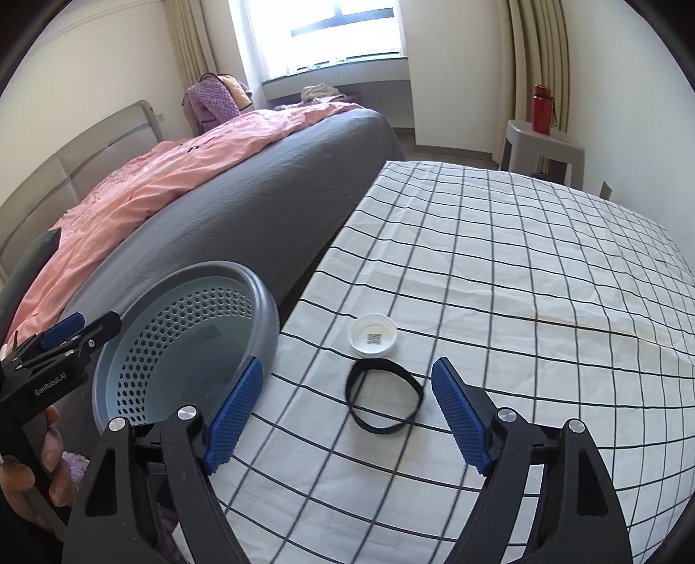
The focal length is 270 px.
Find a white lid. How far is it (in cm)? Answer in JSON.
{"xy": [372, 333], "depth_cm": 22.6}
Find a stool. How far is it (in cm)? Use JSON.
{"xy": [524, 145], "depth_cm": 63.1}
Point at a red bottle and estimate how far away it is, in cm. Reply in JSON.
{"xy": [544, 122], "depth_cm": 59.0}
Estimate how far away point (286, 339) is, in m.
0.230
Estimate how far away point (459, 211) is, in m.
0.344
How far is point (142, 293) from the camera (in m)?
0.297
